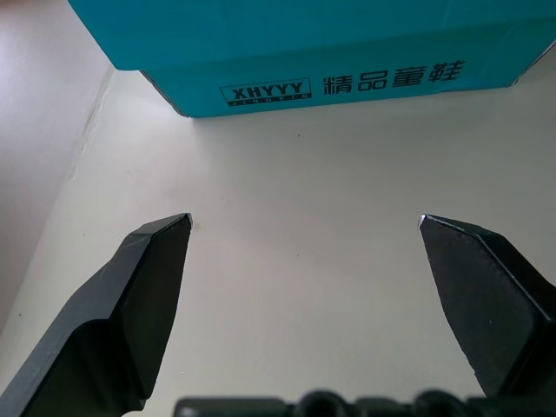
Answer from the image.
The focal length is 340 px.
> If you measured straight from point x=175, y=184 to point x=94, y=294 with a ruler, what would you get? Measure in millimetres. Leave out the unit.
177
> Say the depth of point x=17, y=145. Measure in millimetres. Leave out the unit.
271
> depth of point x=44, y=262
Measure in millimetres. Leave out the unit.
237
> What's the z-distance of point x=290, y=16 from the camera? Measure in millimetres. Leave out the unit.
154
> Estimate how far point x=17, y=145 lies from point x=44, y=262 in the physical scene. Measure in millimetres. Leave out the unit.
106
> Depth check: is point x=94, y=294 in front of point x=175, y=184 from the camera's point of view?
Yes
